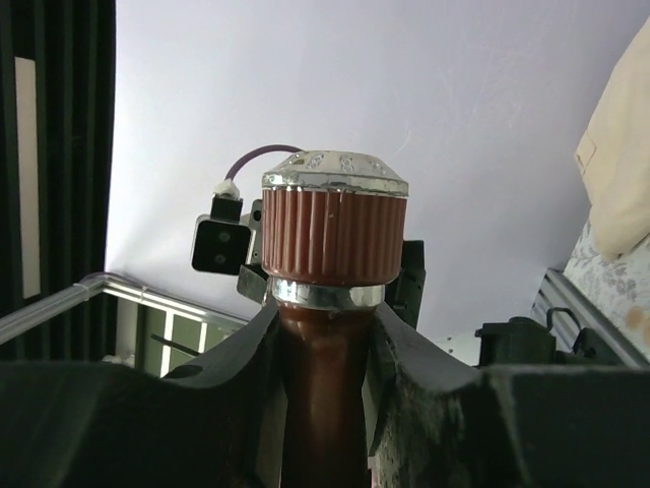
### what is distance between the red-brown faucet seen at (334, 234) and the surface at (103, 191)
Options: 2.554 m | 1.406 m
2.554 m

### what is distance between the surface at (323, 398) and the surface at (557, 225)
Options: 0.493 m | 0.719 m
0.719 m

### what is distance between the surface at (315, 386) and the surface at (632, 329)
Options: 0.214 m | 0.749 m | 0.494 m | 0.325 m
0.494 m

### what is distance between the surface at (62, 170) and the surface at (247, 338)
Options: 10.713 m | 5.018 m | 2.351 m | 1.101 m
2.351 m

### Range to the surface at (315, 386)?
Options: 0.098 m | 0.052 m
0.098 m

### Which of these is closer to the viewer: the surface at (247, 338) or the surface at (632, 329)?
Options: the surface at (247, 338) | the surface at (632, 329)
the surface at (247, 338)

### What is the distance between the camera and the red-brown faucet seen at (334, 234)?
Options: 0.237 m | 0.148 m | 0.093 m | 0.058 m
0.093 m

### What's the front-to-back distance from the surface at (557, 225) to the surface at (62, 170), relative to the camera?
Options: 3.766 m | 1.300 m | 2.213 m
1.300 m

